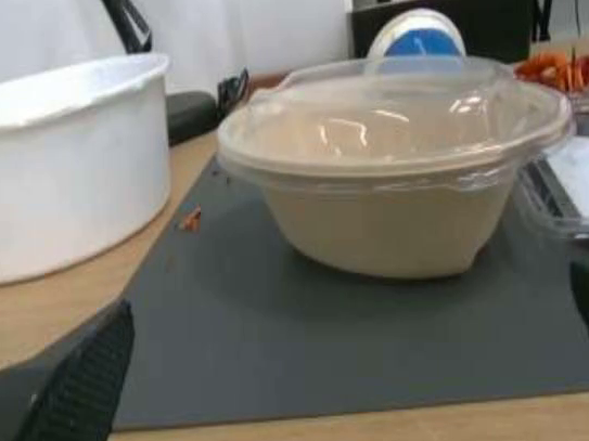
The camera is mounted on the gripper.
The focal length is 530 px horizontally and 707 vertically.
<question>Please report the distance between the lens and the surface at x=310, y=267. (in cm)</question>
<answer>32.2 centimeters</answer>
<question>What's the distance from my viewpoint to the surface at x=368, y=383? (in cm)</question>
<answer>22.7 centimeters</answer>
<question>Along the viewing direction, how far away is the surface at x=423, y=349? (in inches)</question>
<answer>9.3 inches</answer>
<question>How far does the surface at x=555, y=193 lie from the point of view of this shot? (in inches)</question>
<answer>12.2 inches</answer>
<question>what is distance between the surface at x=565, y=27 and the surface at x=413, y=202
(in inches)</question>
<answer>109.1 inches</answer>
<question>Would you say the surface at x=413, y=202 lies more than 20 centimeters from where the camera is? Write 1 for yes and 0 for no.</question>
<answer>1</answer>
